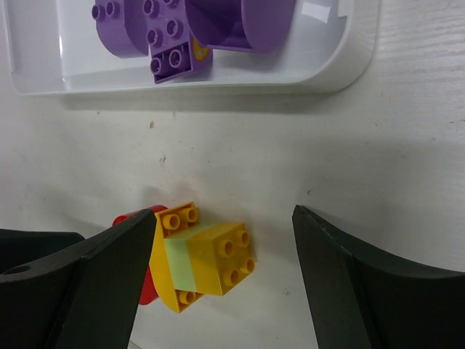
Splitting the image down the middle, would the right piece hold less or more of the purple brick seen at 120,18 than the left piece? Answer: less
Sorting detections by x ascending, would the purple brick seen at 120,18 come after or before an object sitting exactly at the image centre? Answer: before
